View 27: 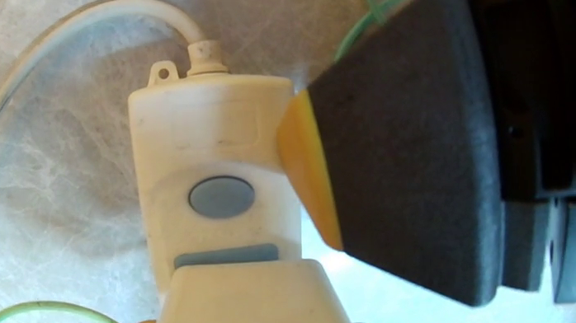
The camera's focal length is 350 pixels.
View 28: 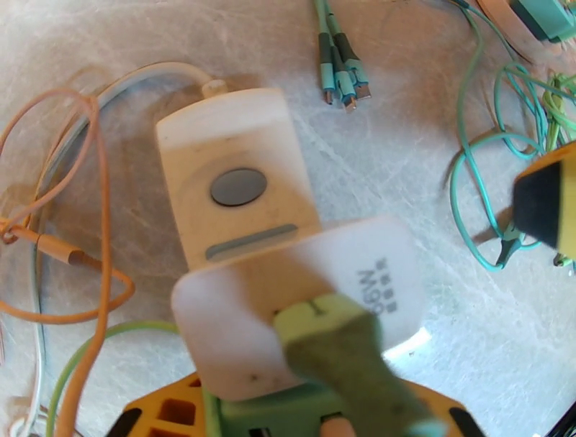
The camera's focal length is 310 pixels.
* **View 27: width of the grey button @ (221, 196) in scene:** 13 mm.
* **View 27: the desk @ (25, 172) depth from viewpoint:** 126 mm.
